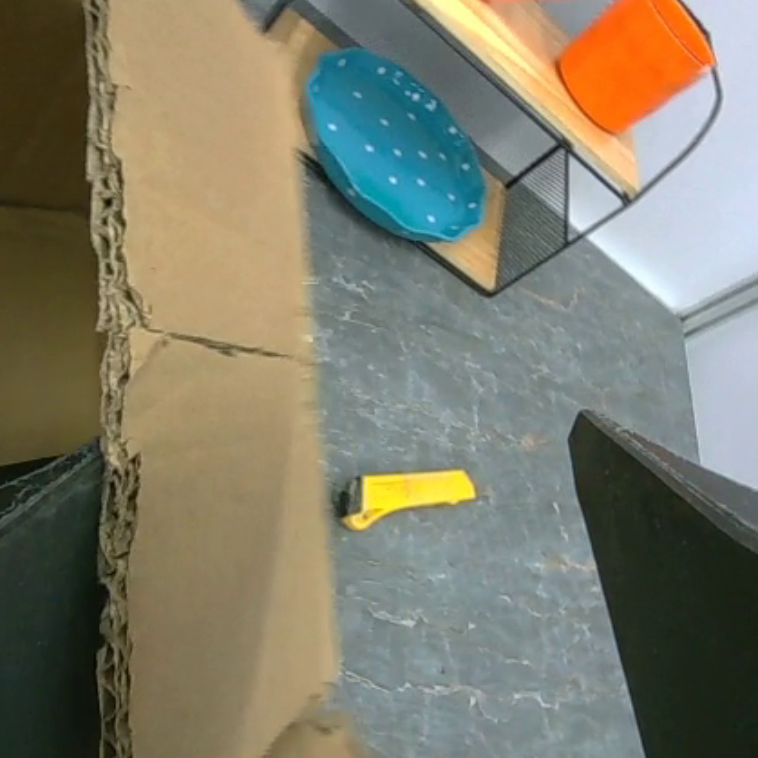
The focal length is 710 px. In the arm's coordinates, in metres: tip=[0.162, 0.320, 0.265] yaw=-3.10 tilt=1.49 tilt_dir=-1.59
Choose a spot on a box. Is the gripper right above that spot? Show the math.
Box: at (53, 232)
Going straight down, the gripper lands at: (49, 638)
Offset right in the image ≈ -0.057 m
Offset up in the image ≈ 0.157 m
Image right, in the arm's axes = (cos(yaw), sin(yaw)) = (cos(-3.10), sin(-3.10)) = (-0.999, -0.042)
Image up, in the arm's axes = (-sin(yaw), cos(yaw)) = (0.042, -0.999)
Move = offset right · image right + offset up · image up = -0.057 · (-0.999, -0.042) + 0.157 · (0.042, -0.999) = (0.064, -0.154) m
New position = tip + move = (0.162, 0.320) + (0.064, -0.154) = (0.226, 0.166) m
Distance to move = √(0.064² + (-0.154)²) = 0.167 m
Lined up (within 0.02 m)? 0.167 ≥ 0.02, so no
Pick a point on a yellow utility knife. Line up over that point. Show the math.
Yellow utility knife: at (371, 498)
Going straight down, the gripper lands at: (49, 638)
Offset right in the image ≈ 0.169 m
Offset up in the image ≈ 0.099 m
Image right, in the arm's axes = (cos(yaw), sin(yaw)) = (cos(-3.10), sin(-3.10)) = (-0.999, -0.042)
Image up, in the arm's axes = (-sin(yaw), cos(yaw)) = (0.042, -0.999)
Move = offset right · image right + offset up · image up = 0.169 · (-0.999, -0.042) + 0.099 · (0.042, -0.999) = (-0.165, -0.106) m
New position = tip + move = (0.162, 0.320) + (-0.165, -0.106) = (-0.003, 0.214) m
Distance to move = √((-0.165)² + (-0.106)²) = 0.196 m
Lined up to begin with (within 0.02 m)? 0.196 ≥ 0.02, so no
